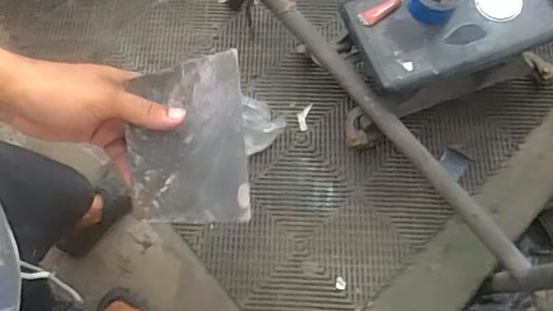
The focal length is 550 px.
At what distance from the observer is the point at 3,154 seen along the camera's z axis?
2.348 feet

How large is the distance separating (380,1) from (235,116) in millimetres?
846

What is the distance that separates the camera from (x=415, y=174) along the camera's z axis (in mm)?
1446

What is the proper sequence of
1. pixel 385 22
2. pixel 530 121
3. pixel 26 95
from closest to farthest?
pixel 26 95
pixel 385 22
pixel 530 121

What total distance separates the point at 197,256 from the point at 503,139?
0.859 metres

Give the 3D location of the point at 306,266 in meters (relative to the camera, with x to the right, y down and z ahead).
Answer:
(0.071, 0.264, 1.407)

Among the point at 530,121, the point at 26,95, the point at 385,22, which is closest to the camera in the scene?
the point at 26,95

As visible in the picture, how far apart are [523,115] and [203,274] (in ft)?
3.097

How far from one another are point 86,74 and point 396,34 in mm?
938

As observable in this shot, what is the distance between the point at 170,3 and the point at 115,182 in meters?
0.574

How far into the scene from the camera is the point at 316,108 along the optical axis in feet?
4.906

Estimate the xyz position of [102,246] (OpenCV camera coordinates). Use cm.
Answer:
(-44.6, 22.4, 142.3)

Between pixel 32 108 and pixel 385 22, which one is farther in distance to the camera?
pixel 385 22

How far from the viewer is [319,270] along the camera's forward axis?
1.403m

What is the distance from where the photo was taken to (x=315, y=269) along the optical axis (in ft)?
4.606

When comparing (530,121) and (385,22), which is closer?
(385,22)

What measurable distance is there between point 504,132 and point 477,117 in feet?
0.258

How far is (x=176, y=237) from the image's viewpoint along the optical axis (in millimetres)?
1432

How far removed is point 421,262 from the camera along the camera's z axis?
4.635 ft

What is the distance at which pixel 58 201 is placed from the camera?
0.828 m

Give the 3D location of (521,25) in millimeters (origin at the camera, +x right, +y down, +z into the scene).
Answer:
(550, -298, 1230)

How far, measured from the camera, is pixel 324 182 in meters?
1.463
